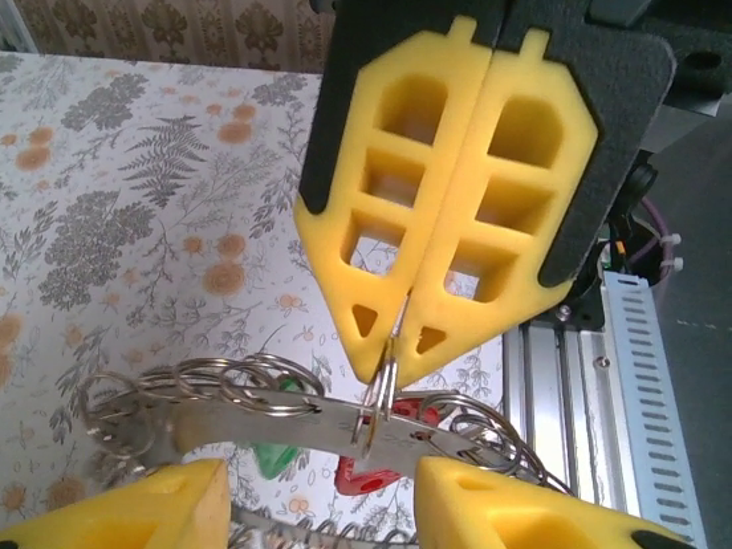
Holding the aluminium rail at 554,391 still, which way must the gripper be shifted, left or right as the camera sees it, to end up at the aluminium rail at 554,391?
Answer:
right
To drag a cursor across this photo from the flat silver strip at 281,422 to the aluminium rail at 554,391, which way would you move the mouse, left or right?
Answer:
right
